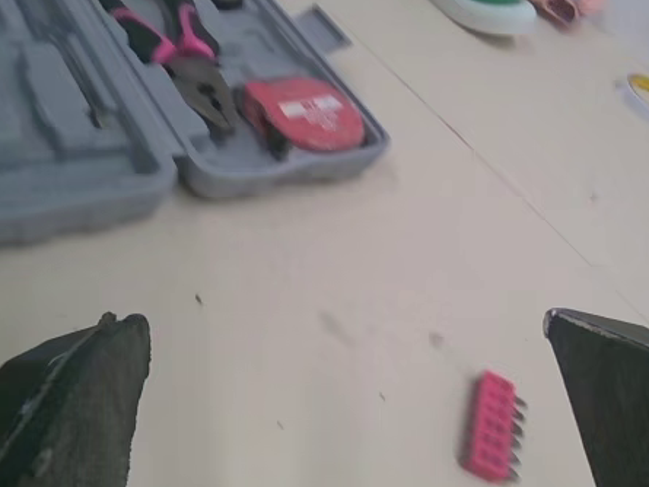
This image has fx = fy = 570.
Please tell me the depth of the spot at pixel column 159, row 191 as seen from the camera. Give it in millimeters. 235 millimeters.
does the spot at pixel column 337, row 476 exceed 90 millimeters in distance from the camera Yes.
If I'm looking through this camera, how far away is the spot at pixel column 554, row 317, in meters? 0.099 meters.
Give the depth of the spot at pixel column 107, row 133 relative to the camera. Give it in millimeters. 254 millimeters.
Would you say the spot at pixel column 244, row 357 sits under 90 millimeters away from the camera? No.
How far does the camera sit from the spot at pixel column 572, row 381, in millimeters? 93 millimeters.
